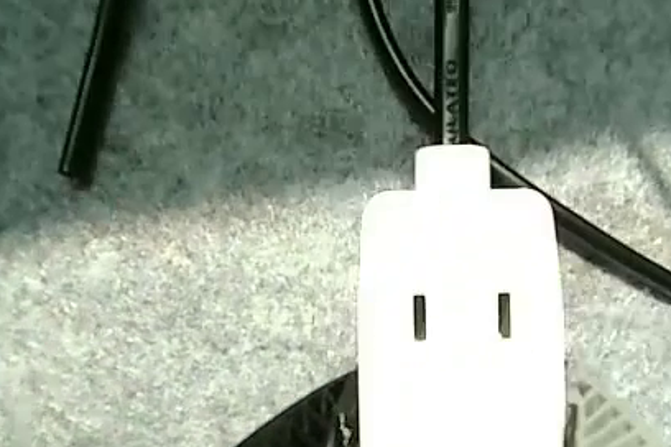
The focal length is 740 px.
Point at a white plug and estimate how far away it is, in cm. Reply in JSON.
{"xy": [479, 419], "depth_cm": 9.9}
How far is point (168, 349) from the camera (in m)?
0.11
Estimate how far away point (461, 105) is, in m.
0.11
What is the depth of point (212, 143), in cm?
11.4
